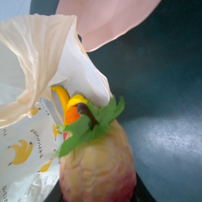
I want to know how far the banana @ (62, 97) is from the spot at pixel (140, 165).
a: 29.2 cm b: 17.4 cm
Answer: a
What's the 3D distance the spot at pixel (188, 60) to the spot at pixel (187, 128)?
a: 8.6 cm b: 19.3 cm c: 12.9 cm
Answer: a
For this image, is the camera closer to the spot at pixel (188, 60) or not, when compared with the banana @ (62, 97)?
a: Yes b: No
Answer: a
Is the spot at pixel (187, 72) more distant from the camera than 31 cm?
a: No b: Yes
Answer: a
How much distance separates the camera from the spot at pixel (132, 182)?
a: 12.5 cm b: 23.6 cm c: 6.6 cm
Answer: c
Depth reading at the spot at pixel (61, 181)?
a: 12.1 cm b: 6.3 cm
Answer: b
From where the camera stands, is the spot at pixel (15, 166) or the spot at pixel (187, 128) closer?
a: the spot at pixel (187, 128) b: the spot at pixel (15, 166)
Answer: a
